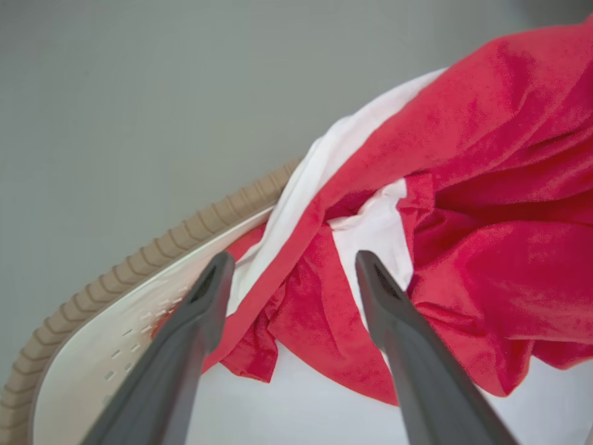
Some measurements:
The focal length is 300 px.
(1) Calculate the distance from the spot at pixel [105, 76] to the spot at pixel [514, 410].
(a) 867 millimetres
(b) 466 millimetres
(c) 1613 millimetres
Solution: (b) 466 millimetres
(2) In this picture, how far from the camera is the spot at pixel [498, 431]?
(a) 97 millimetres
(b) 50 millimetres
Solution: (b) 50 millimetres
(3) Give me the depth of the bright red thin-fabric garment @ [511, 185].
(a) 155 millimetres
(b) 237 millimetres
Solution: (a) 155 millimetres
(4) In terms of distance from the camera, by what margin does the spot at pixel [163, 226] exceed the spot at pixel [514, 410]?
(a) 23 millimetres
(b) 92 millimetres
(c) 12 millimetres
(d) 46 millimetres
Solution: (b) 92 millimetres
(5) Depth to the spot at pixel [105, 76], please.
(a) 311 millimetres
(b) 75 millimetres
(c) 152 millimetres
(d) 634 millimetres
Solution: (a) 311 millimetres
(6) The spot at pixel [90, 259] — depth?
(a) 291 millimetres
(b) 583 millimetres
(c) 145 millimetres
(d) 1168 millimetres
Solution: (a) 291 millimetres
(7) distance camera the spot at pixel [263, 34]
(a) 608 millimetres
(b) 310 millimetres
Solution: (b) 310 millimetres
